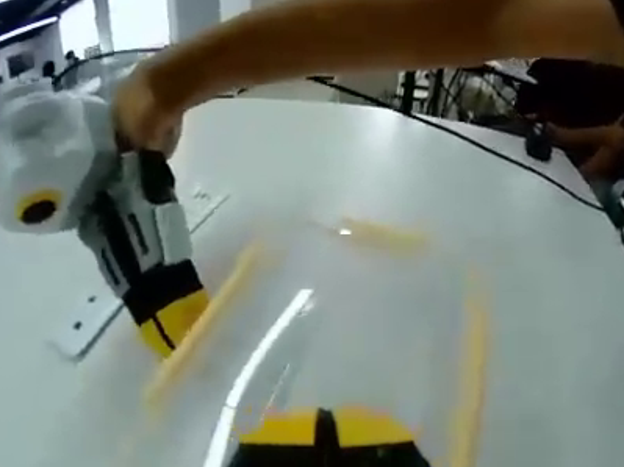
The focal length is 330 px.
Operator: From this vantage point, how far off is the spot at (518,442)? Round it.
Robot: It's 16 cm away.
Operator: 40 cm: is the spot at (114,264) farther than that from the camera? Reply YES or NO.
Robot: NO
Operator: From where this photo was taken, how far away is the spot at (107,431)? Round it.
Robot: 17 cm from the camera.
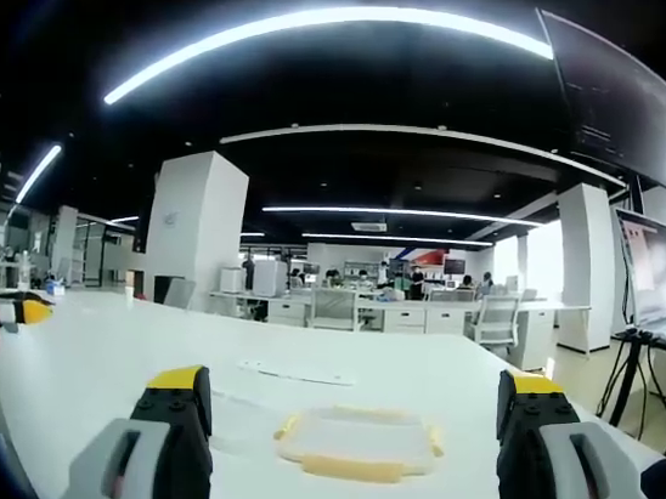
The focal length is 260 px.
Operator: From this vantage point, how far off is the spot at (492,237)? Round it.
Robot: It's 483 cm away.
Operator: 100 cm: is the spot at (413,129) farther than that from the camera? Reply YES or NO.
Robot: YES
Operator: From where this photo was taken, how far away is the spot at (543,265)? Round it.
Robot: 399 cm from the camera.
